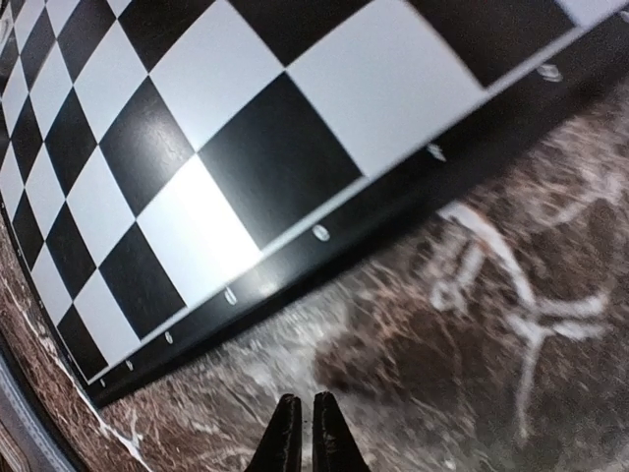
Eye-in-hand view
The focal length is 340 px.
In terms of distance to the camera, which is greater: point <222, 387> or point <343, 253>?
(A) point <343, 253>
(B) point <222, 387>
B
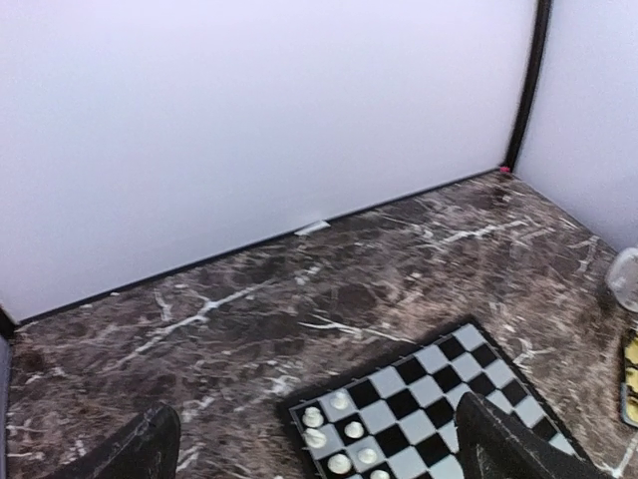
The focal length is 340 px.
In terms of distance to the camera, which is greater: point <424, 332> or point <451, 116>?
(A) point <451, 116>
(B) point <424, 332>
A
